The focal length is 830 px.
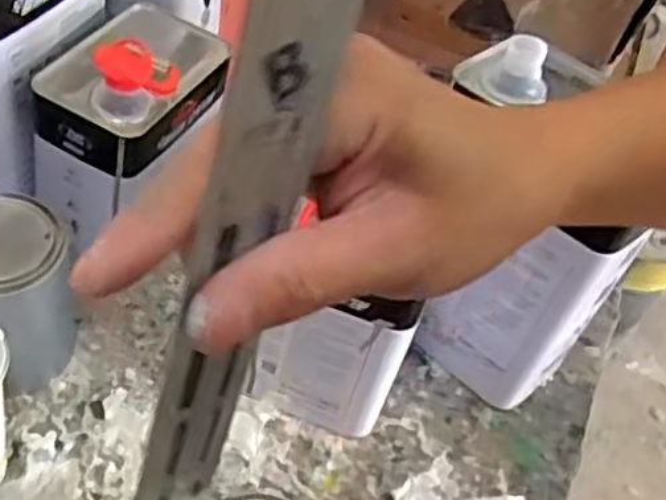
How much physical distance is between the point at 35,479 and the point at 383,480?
0.270 m

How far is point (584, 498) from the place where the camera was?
159.2cm

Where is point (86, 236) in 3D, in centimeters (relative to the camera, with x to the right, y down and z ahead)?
(-21.5, -1.2, 70.5)

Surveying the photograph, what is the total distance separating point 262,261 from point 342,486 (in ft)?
1.595

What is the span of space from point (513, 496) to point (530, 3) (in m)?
0.594

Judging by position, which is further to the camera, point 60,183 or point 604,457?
point 604,457

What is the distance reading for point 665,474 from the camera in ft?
5.536

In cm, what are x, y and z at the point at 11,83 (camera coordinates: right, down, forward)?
(-25.6, -13.3, 63.9)

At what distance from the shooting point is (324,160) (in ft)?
0.690

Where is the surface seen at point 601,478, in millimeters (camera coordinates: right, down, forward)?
(488, 422, 1617)

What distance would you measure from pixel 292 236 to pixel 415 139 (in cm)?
3.9

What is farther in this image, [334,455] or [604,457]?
[604,457]

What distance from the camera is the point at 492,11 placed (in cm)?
103.2

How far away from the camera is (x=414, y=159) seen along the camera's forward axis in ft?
0.716

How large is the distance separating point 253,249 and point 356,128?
39 millimetres

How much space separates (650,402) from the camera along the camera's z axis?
69.51 inches

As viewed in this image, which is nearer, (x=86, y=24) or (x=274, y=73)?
(x=274, y=73)

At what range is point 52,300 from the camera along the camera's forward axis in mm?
693

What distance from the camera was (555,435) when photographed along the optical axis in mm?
739

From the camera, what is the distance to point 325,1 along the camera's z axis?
0.582 feet

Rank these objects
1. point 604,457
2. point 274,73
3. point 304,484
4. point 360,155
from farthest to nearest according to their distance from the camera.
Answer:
point 604,457 → point 304,484 → point 360,155 → point 274,73

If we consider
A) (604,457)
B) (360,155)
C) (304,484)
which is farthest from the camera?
(604,457)

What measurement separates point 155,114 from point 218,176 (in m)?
0.493
